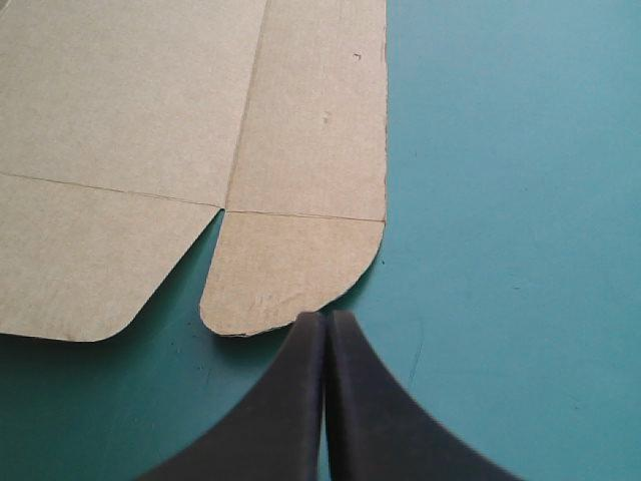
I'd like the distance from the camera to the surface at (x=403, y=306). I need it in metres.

Its depth is about 0.257 metres.

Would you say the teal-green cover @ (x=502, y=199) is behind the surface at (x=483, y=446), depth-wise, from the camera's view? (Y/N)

Y

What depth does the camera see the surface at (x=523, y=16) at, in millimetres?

Approximately 380 millimetres.

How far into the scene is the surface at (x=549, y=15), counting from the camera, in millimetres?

380 millimetres or so.

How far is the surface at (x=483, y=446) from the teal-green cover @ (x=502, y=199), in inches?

~5.3 inches

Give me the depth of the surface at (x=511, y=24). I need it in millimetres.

About 375 millimetres.

